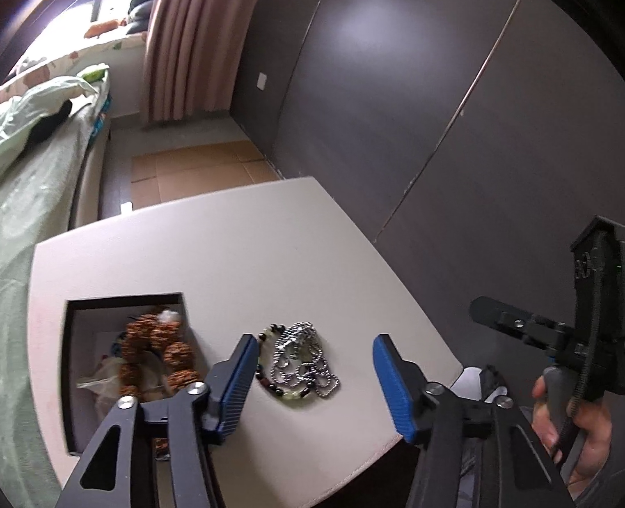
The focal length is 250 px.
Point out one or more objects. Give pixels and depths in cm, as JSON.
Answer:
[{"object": "open black box", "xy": [125, 359], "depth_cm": 13.3}, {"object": "white table", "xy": [238, 251], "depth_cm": 26.9}]

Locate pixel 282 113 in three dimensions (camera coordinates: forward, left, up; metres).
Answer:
(1.017, 0.135, 0.642)

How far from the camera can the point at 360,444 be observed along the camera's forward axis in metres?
0.170

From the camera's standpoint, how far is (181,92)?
1.103 meters

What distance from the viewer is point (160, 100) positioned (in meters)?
1.072

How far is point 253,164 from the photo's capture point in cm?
117.5

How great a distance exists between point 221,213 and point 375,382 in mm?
258

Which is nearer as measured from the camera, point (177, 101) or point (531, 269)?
point (531, 269)

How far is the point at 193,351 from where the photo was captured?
0.620 ft

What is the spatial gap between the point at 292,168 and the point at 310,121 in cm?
23.5

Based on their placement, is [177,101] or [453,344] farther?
[177,101]

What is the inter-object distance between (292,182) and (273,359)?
0.263 metres

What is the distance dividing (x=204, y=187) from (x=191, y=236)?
822mm

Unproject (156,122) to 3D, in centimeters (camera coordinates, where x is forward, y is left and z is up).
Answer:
(123.4, 98.7, 86.5)

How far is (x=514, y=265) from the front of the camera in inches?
17.09

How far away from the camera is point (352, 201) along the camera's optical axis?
82.4cm

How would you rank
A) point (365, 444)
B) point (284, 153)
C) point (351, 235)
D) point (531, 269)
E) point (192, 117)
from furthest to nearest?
point (192, 117)
point (284, 153)
point (531, 269)
point (351, 235)
point (365, 444)

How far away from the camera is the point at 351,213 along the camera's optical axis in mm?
840
